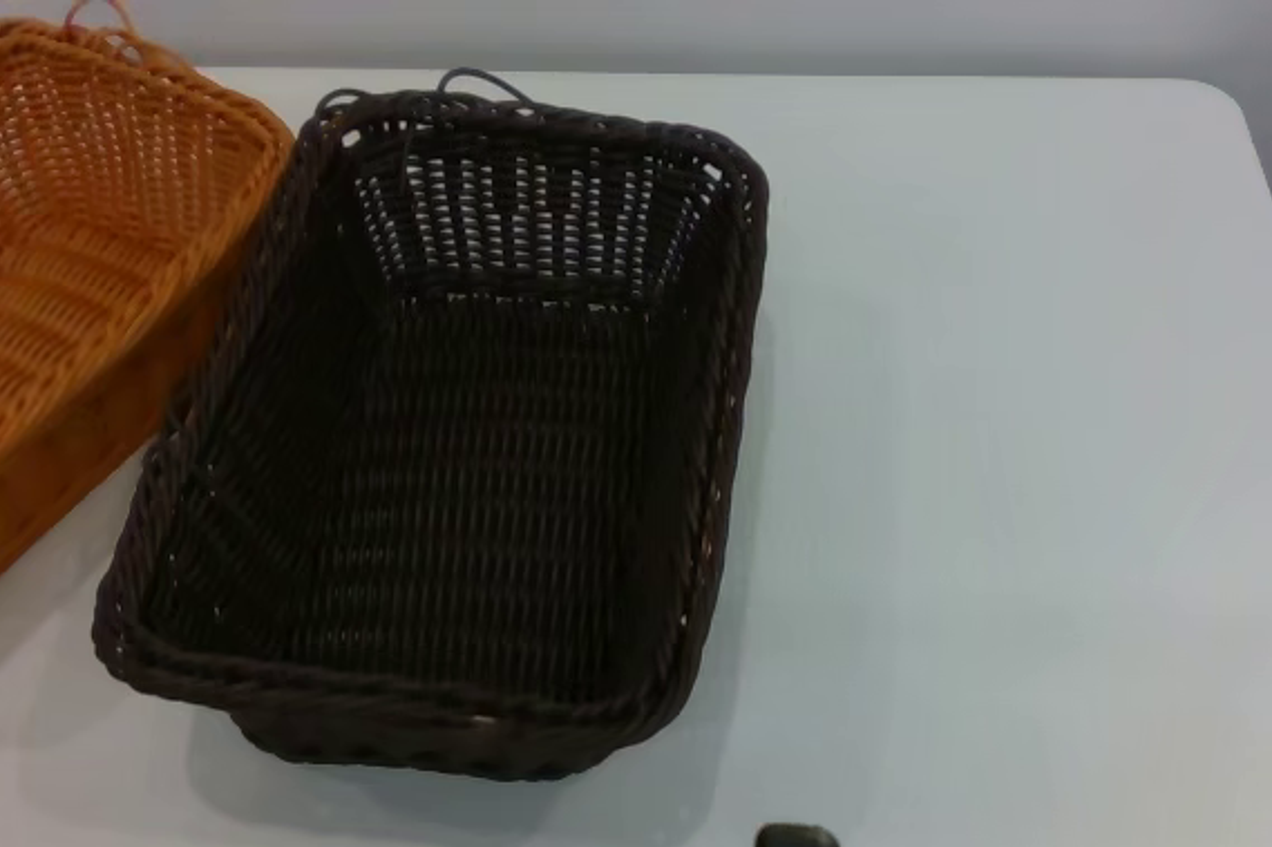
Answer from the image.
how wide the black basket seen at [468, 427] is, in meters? 0.205 m
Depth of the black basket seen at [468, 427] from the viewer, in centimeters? About 60.8 cm from the camera.
